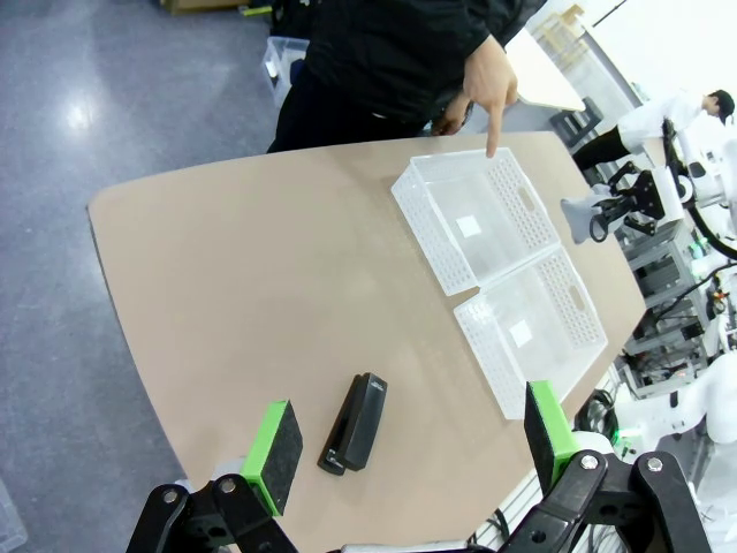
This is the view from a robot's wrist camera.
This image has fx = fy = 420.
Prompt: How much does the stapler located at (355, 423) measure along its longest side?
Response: 12.0 centimeters

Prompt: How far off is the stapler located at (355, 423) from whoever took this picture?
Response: 42.2 centimeters

